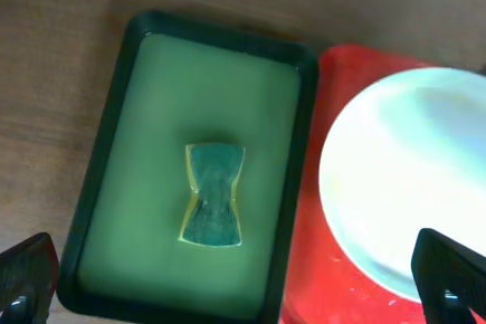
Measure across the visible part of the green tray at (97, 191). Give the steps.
Actual span ≈ 19.3 cm
Opposite edges: (90, 158), (296, 192)
Span in pixels = √((296 − 90)² + (192 − 158)²) = 209 px
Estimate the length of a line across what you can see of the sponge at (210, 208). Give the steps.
Actual span ≈ 9.0 cm
Opposite edges: (209, 246), (213, 143)
Span in pixels = √((213 − 209)² + (246 − 143)²) = 103 px
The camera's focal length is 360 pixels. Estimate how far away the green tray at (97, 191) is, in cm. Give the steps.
Depth = focal length × actual span / span in pixels = 360 × 19.3 / 209 = 33.2 cm
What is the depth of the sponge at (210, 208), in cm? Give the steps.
Depth = focal length × actual span / span in pixels = 360 × 9.0 / 103 = 31.5 cm
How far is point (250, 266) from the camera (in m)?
0.341
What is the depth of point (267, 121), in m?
0.372
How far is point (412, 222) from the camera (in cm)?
28.0
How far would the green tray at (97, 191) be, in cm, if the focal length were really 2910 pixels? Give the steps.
Depth = focal length × actual span / span in pixels = 2910 × 19.3 / 209 = 268.7 cm
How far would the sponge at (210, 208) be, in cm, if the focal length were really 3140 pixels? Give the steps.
Depth = focal length × actual span / span in pixels = 3140 × 9.0 / 103 = 274.4 cm
